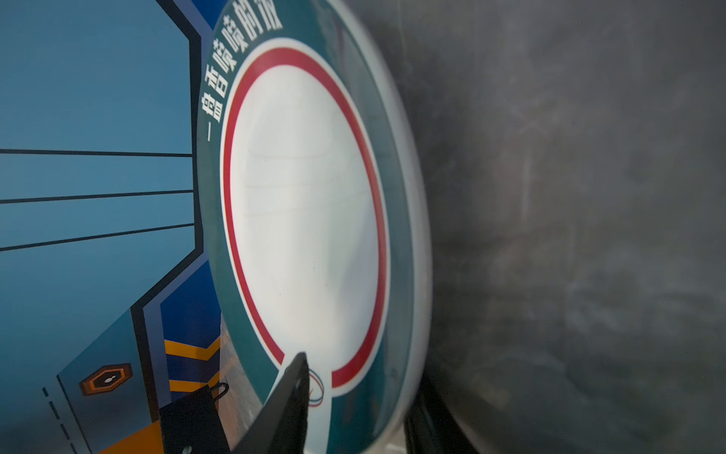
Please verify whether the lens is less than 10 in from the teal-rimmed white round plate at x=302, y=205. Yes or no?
Yes.
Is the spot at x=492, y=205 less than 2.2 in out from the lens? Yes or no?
No.
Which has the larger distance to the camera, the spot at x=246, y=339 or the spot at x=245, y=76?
The spot at x=246, y=339.
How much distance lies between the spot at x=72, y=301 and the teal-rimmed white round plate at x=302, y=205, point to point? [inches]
11.1 in.
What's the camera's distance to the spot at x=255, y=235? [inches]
6.4 in.
